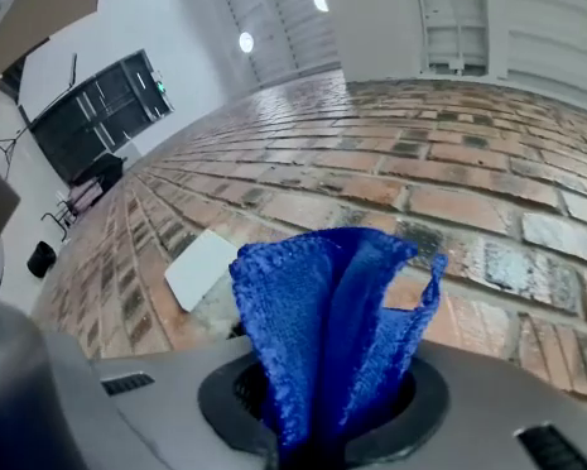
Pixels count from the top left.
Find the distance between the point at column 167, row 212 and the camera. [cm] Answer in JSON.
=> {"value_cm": 43.2}
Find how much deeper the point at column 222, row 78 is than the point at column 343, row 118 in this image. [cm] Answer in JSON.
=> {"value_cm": 322.7}
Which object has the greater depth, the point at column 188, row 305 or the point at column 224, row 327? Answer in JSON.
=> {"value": "point at column 188, row 305"}
